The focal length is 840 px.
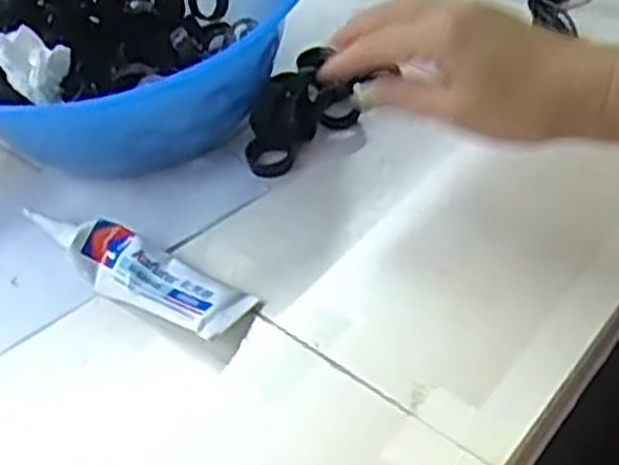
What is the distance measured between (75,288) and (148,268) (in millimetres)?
42

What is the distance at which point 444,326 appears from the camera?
40.4 centimetres

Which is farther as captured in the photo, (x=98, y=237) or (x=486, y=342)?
(x=98, y=237)

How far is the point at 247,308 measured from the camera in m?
0.430

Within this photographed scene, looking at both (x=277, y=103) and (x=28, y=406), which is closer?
(x=28, y=406)

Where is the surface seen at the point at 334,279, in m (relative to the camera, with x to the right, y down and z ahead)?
(0.014, 0.024, 0.445)

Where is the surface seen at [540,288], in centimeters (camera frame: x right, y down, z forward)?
(11.5, 2.8, 41.4)

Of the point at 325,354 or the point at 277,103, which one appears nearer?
the point at 325,354

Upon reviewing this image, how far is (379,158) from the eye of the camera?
0.504 m

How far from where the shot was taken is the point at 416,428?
1.232 feet

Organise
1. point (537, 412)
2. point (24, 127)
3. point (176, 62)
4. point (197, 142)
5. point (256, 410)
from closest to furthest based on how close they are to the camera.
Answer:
point (537, 412)
point (256, 410)
point (24, 127)
point (197, 142)
point (176, 62)

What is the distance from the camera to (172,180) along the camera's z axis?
51.4cm

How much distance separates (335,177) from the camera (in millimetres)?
503

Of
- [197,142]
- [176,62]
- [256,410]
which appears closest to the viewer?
[256,410]

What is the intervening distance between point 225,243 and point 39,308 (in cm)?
10.3

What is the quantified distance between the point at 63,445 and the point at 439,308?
18.9cm

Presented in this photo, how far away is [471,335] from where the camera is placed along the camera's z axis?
39.9 cm

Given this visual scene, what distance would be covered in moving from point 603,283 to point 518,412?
0.284 feet

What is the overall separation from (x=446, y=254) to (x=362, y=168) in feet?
0.311

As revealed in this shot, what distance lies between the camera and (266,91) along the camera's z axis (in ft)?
1.694

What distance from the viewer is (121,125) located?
0.446 metres

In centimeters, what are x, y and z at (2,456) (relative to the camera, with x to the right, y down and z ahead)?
(-14.1, 10.3, 40.8)

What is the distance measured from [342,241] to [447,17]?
0.483 feet
